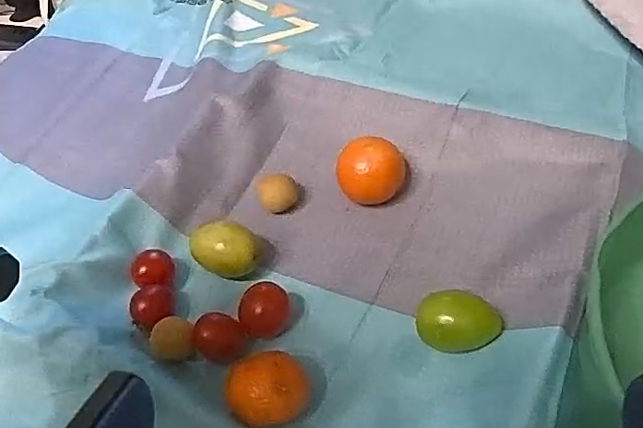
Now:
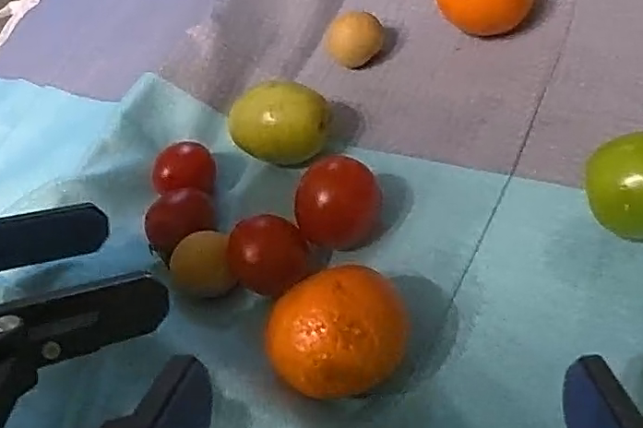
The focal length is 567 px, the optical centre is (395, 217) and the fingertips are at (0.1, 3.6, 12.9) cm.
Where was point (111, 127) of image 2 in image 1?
[99, 226]
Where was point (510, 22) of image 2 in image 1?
[383, 197]
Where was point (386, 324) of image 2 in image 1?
[299, 388]
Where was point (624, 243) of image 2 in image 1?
[435, 353]
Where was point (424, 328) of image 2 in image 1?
[315, 393]
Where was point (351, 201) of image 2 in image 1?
[275, 312]
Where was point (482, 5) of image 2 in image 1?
[366, 185]
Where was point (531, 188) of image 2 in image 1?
[383, 314]
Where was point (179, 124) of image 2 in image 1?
[148, 232]
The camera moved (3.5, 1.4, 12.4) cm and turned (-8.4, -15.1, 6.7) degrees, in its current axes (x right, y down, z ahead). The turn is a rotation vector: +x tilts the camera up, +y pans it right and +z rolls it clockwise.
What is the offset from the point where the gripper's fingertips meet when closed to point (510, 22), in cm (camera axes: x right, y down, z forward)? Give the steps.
Same point in image 1: (383, 197)
Lens distortion: too large to triangulate
Depth ≈ 23.2 cm
Right of the camera ≈ 5.0 cm
Down from the camera ≈ -8.5 cm
Offset = (right, down, depth) - fingertips = (5.0, -8.5, 23.2) - (0.1, 3.6, 12.9) = (4.9, -12.1, 10.3) cm
Between the fingers? no
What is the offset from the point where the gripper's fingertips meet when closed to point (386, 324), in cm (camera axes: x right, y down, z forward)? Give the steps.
Same point in image 1: (299, 388)
Lens distortion: small
Without the rotation = (299, 388) rotated by (8.4, 15.1, -6.7) degrees = (465, 301)
Shift in x = 465 - 386 = 79 px
Pixels from centre = 465 - 395 = 70 px
Depth = (focal length * move right - pixels from centre * move ahead) / shift = (567 * 3.5 - 70 * 12.4) / 79 = (1984.5 - 868) / 79 = 1116.5 / 79 = 14.1 cm
Right of the camera = (x - centre x) * depth / focal length = (386 - 395) * 14.1 / 567 = -0.2 cm
Down from the camera = (y - centre y) * depth / focal length = (324 - 217) * 14.1 / 567 = 2.7 cm
Offset = (right, down, depth) - fingertips = (-0.2, 2.7, 14.1) - (0.1, 3.6, 12.9) = (-0.3, -0.9, 1.2) cm
Between the fingers? maybe
